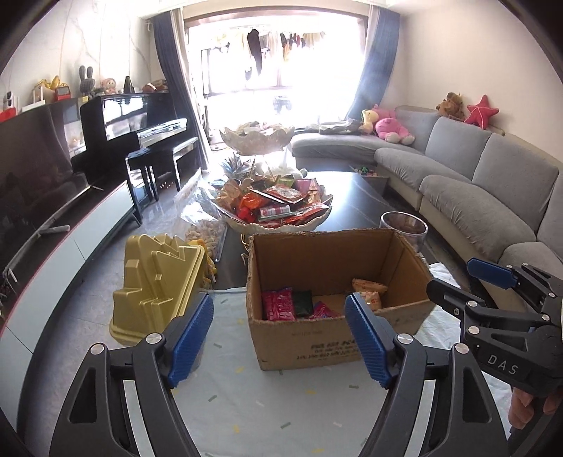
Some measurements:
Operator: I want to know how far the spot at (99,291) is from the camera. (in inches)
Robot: 36.0 inches
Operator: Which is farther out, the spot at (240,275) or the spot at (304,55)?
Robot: the spot at (304,55)
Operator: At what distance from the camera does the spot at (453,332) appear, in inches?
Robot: 11.4 inches
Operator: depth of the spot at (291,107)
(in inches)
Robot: 140.1 inches
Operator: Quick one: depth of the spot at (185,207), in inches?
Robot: 17.8 inches
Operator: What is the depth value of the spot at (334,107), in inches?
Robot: 133.3 inches
